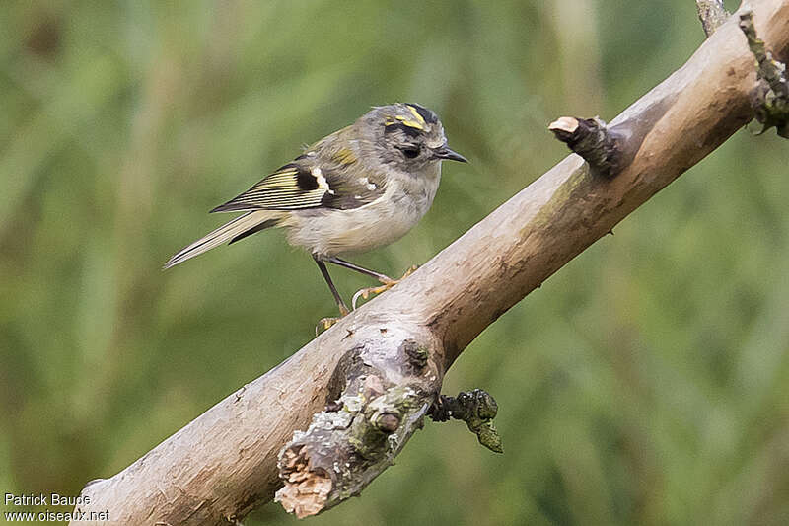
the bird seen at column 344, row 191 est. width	4 cm
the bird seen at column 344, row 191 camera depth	41 cm
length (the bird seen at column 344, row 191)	8 cm
